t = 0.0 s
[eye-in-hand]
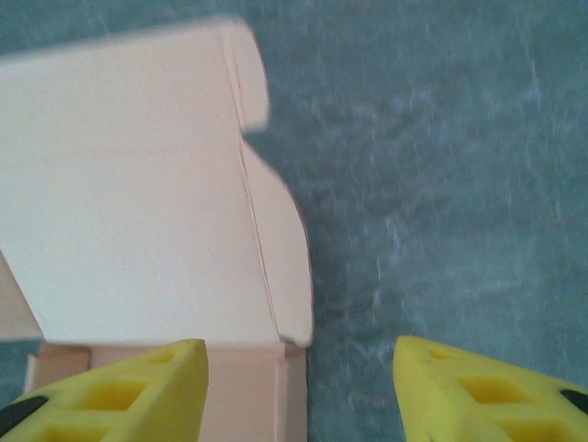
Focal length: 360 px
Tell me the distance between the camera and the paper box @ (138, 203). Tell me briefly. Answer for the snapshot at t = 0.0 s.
The scene depth at the paper box @ (138, 203) is 15.9 cm.
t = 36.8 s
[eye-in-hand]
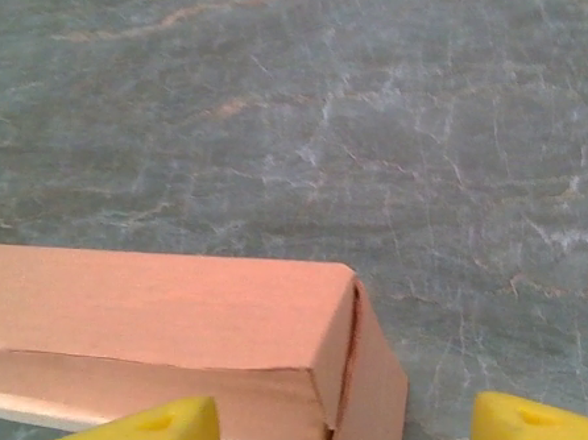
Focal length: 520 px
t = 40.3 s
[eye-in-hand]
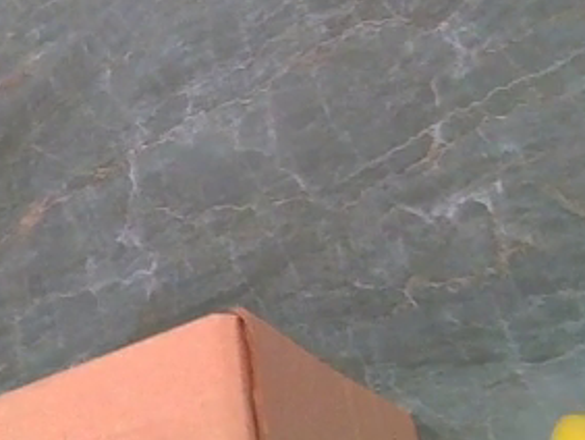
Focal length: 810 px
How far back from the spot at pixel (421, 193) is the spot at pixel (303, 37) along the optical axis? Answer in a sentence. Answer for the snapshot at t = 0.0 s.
The distance from the camera to the spot at pixel (303, 37) exceeds that to the spot at pixel (421, 193) by 4.2 cm.
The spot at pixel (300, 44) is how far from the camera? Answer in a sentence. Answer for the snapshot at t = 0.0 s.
Judging by eye, the spot at pixel (300, 44) is 26.1 cm from the camera.
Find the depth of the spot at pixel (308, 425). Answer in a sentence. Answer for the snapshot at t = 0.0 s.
Measured from the camera, the spot at pixel (308, 425) is 20.3 cm away.
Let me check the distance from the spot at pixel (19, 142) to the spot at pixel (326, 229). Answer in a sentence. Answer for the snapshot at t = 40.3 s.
A straight line from the spot at pixel (19, 142) to the spot at pixel (326, 229) would be 19.1 cm long.
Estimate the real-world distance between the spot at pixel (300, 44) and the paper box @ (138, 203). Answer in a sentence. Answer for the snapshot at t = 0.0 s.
The spot at pixel (300, 44) and the paper box @ (138, 203) sit about 17.3 cm from each other.
